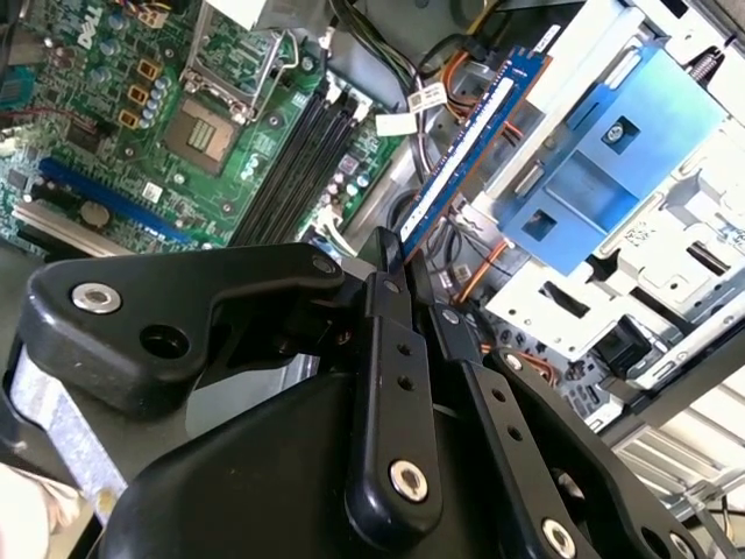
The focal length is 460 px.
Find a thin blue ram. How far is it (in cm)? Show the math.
Pixel: (470, 147)
Edges: (403, 248), (532, 51)
Span in the image = √((532 − 403)² + (248 − 51)²) = 235 px
True span ≈ 6.8 cm
Depth = focal length × true span ÷ span in the image = 460 × 6.8 ÷ 235 = 13.3 cm
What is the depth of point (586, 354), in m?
0.280
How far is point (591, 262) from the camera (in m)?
0.207
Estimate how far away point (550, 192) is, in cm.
17.9
